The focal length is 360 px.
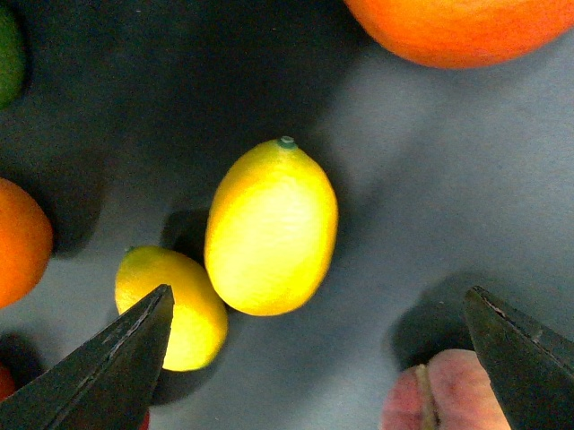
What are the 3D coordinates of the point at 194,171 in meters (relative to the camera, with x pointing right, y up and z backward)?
(-0.057, 0.029, -0.220)

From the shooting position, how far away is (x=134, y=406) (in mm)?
80

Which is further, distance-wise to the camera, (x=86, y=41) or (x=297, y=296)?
(x=86, y=41)

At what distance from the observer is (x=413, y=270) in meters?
0.191

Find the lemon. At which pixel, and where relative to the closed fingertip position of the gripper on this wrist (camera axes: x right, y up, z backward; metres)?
[269,227], offset (-0.015, 0.019, -0.048)

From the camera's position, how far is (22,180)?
0.266 meters

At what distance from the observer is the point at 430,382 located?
17.4 centimetres

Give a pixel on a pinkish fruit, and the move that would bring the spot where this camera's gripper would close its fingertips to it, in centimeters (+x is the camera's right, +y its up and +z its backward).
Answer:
(440, 394), offset (6.4, -5.9, -6.5)

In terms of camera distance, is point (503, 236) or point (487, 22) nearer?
point (487, 22)

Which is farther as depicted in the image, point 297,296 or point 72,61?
point 72,61

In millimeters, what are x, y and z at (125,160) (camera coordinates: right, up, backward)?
(-107, 39, -236)

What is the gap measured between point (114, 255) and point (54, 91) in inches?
4.63

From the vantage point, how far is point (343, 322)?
0.213 meters

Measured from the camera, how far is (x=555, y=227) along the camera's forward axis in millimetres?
165

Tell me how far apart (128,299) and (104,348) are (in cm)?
13.9

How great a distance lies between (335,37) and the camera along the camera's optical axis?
6.68 inches

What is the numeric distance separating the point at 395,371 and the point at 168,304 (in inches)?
6.46

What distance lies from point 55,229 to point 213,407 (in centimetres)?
18.1

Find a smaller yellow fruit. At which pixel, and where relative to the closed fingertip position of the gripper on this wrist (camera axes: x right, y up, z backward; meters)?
[196,324], offset (-0.057, -0.035, -0.095)

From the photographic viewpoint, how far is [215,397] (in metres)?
0.267
